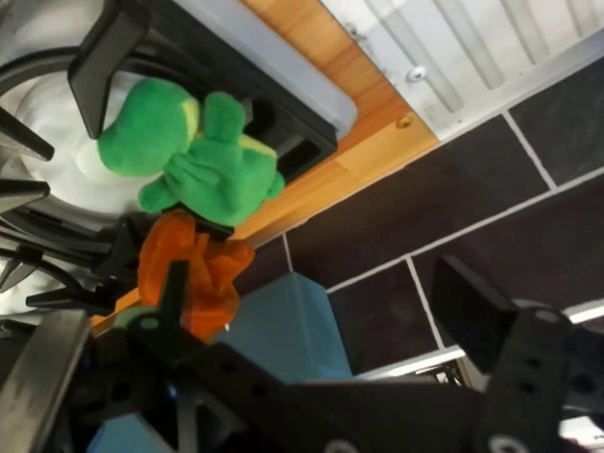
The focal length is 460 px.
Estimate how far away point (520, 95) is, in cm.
21.0
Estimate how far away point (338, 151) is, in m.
0.23
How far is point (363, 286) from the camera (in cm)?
23.9
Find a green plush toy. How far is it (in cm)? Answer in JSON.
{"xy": [221, 177], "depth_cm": 15.6}
